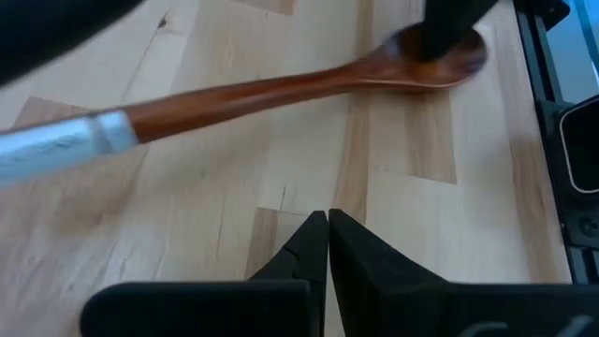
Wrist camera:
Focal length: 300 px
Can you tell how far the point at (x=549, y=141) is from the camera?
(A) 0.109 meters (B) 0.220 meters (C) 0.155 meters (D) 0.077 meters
C
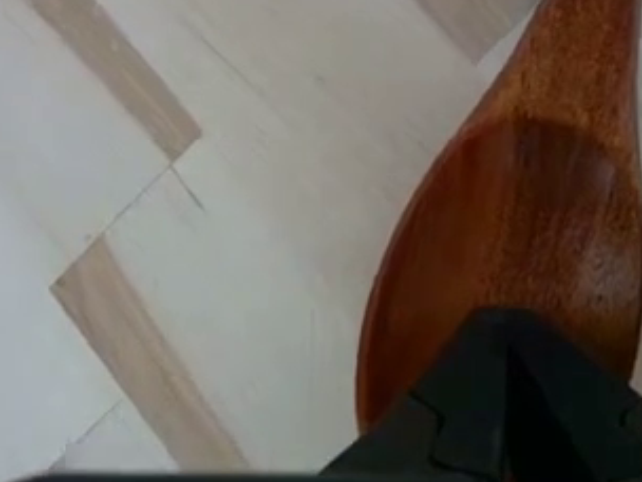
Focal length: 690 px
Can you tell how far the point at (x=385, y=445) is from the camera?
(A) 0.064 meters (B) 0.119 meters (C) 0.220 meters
A
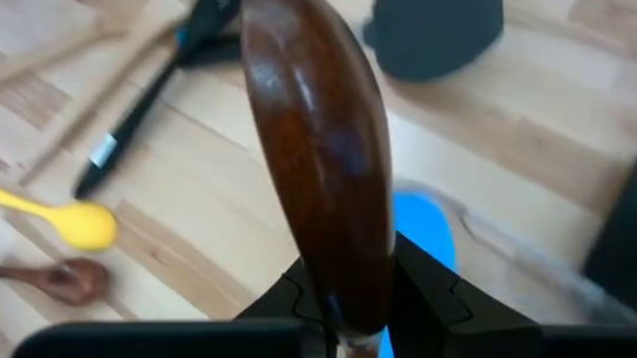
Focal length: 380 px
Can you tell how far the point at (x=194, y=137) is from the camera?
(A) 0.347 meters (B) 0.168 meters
A
